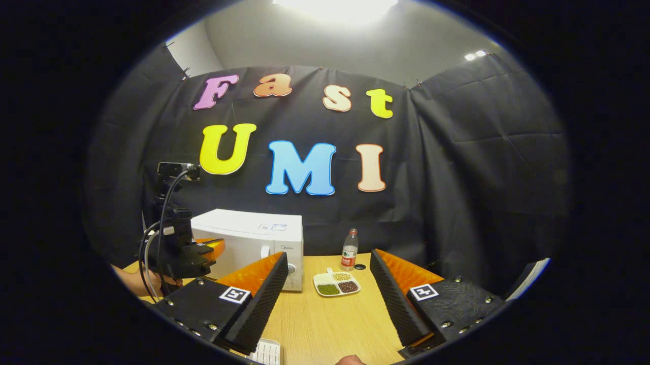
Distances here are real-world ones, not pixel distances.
<question>Distance of the spot at [265, 215] relative to the spot at [238, 89]?</question>
<answer>84.4 centimetres.</answer>
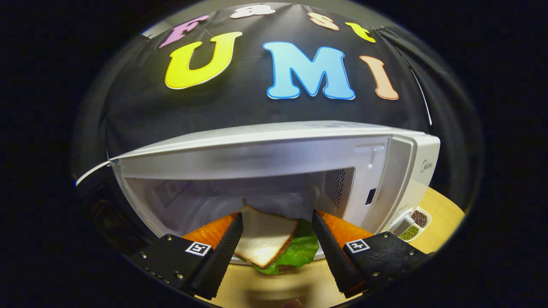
<question>Distance of the spot at [289, 65] relative to the spot at [214, 106]?</question>
<answer>29.3 centimetres.</answer>
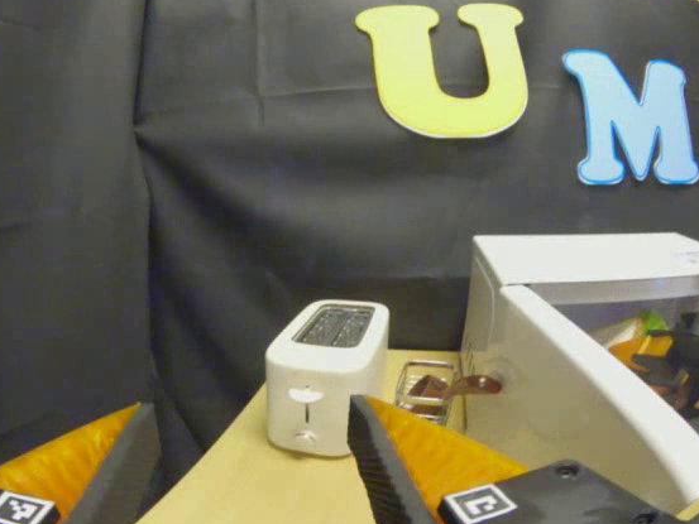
<question>Distance of the white toaster seen at [325, 376] relative to the spot at [262, 57]?</question>
<answer>69.5 centimetres.</answer>
